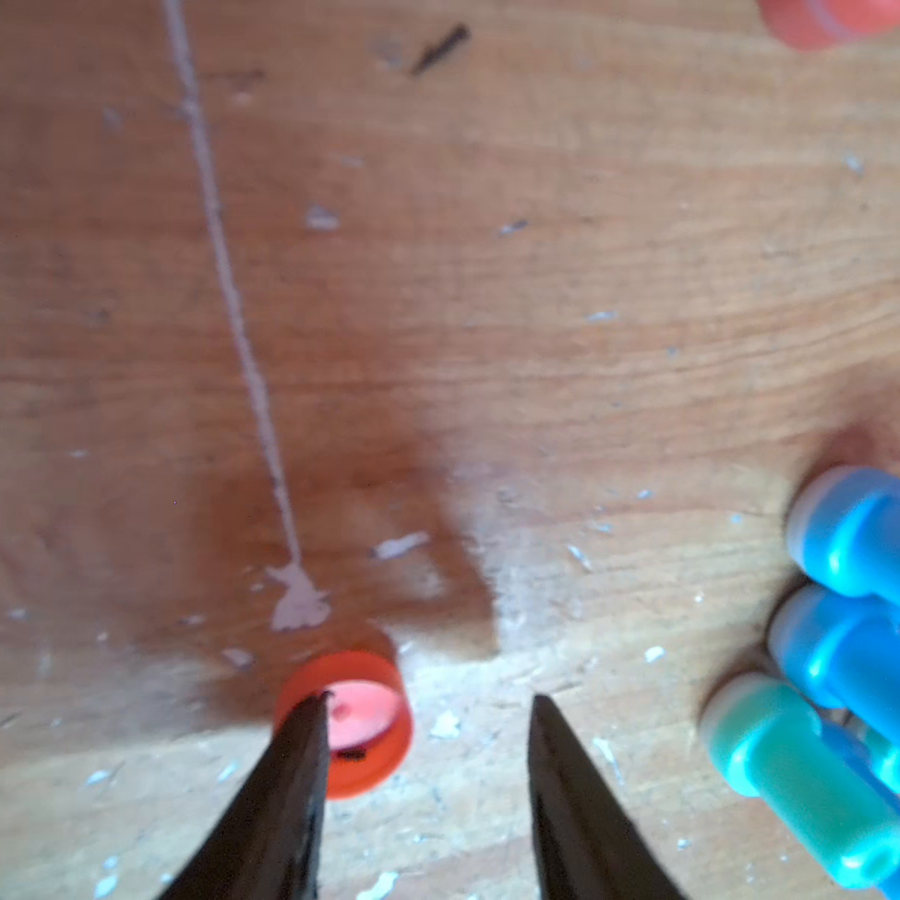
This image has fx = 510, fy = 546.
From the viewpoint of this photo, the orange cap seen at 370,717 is four inches away.
